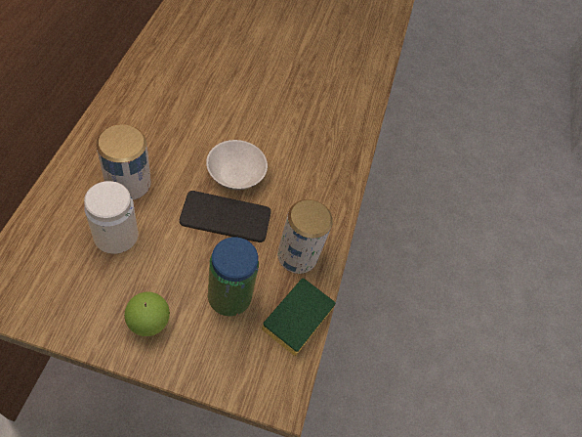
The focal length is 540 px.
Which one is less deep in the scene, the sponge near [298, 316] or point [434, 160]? sponge near [298, 316]
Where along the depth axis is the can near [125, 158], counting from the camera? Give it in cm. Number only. 80.0
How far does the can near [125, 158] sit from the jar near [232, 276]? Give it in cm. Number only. 25.6
